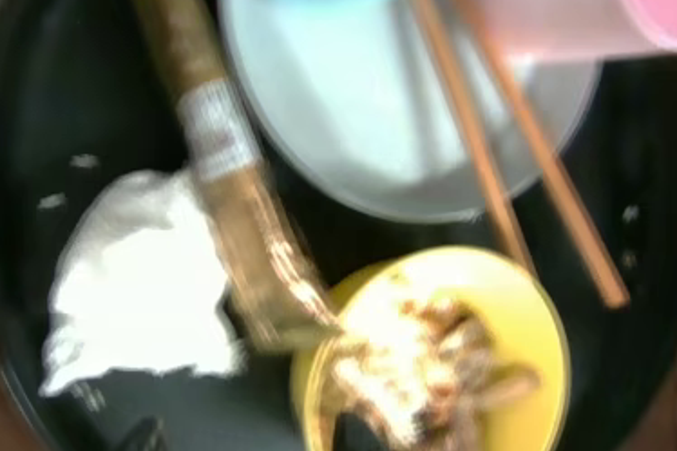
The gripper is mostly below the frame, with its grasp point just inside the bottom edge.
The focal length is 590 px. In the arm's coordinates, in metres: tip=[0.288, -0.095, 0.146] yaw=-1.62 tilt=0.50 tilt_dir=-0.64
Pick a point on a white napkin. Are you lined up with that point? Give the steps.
White napkin: pixel (138, 287)
Going straight down, the gripper lands at: (150, 311)
Error right in the picture ≈ -0.005 m
Error up in the picture ≈ 0.010 m
Picture right, in the arm's axes = (cos(yaw), sin(yaw)) = (cos(-1.62), sin(-1.62)) = (-0.049, -0.999)
Picture up, in the arm's axes = (-sin(yaw), cos(yaw)) = (0.999, -0.049)
Move = error right · picture right + error up · picture up = -0.005 · (-0.049, -0.999) + 0.010 · (0.999, -0.049) = (0.010, 0.005) m
New position = tip + move = (0.288, -0.095) + (0.010, 0.005) = (0.298, -0.090) m
Distance to move = √(0.010² + 0.005²) = 0.011 m
Lined up (within 0.02 m)? 0.011 < 0.02, so yes
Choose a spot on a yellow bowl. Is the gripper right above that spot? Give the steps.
Yellow bowl: pixel (480, 278)
Going straight down, the gripper lands at: (150, 311)
Error right in the picture ≈ 0.146 m
Error up in the picture ≈ 0.008 m
Picture right, in the arm's axes = (cos(yaw), sin(yaw)) = (cos(-1.62), sin(-1.62)) = (-0.049, -0.999)
Picture up, in the arm's axes = (-sin(yaw), cos(yaw)) = (0.999, -0.049)
Move = error right · picture right + error up · picture up = 0.146 · (-0.049, -0.999) + 0.008 · (0.999, -0.049) = (0.001, -0.146) m
New position = tip + move = (0.288, -0.095) + (0.001, -0.146) = (0.289, -0.241) m
Distance to move = √(0.001² + (-0.146)²) = 0.146 m
Lined up (within 0.02 m)? 0.146 ≥ 0.02, so no
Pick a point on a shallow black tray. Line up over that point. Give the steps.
Shallow black tray: pixel (69, 98)
Going straight down, the gripper lands at: (150, 311)
Error right in the picture ≈ -0.029 m
Error up in the picture ≈ 0.081 m
Picture right, in the arm's axes = (cos(yaw), sin(yaw)) = (cos(-1.62), sin(-1.62)) = (-0.049, -0.999)
Picture up, in the arm's axes = (-sin(yaw), cos(yaw)) = (0.999, -0.049)
Move = error right · picture right + error up · picture up = -0.029 · (-0.049, -0.999) + 0.081 · (0.999, -0.049) = (0.082, 0.025) m
New position = tip + move = (0.288, -0.095) + (0.082, 0.025) = (0.370, -0.070) m
Distance to move = √(0.082² + 0.025²) = 0.086 m
Lined up to begin with (within 0.02 m)? 0.086 ≥ 0.02, so no
